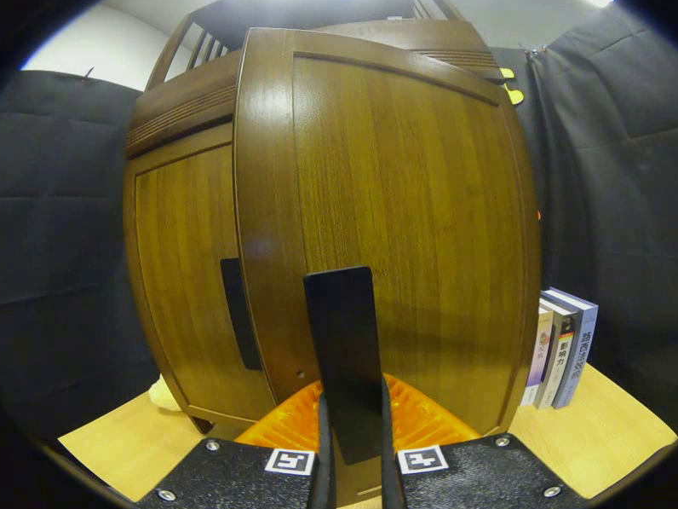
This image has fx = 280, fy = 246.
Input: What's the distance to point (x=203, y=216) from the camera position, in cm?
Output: about 30.6 centimetres
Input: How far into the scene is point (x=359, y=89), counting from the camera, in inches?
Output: about 6.8 inches
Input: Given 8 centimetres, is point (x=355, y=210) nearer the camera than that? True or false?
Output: false
